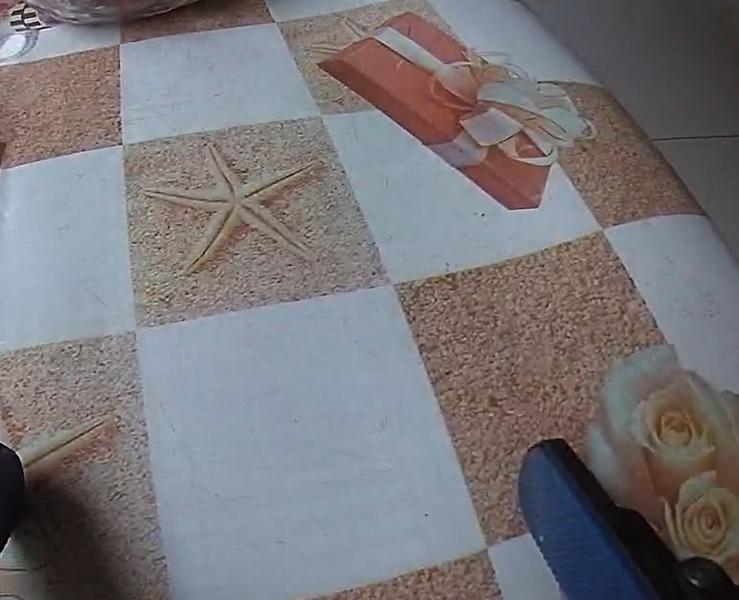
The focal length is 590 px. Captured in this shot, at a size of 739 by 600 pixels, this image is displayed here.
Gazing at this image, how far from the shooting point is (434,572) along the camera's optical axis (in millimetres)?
106

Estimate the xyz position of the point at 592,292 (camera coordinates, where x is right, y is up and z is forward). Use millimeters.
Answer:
(59, 2, 148)

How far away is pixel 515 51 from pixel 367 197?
10.1cm

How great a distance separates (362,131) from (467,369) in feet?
0.274

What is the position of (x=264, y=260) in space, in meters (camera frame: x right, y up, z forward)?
(-0.026, 0.010, 0.143)

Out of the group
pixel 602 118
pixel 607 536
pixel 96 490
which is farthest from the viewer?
pixel 602 118

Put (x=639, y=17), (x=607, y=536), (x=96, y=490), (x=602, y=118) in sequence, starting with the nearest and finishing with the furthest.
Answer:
(x=607, y=536)
(x=96, y=490)
(x=602, y=118)
(x=639, y=17)

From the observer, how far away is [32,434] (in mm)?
109

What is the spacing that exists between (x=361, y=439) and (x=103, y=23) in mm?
191

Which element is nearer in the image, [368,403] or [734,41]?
[368,403]

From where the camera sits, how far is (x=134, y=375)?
0.121 metres

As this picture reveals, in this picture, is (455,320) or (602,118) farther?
(602,118)

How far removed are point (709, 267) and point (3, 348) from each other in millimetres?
194

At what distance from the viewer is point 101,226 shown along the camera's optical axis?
14.3 centimetres

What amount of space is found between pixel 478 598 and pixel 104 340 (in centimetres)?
9.9

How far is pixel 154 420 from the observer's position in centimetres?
11.6

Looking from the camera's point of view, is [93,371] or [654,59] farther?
[654,59]

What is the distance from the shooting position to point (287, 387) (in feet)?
0.411

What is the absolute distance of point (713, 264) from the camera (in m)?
0.158

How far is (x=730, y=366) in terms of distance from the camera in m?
0.138

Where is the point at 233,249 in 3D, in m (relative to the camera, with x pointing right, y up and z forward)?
(-0.034, 0.013, 0.144)

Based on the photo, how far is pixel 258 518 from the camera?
10.8cm

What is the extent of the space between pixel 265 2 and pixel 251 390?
176 mm
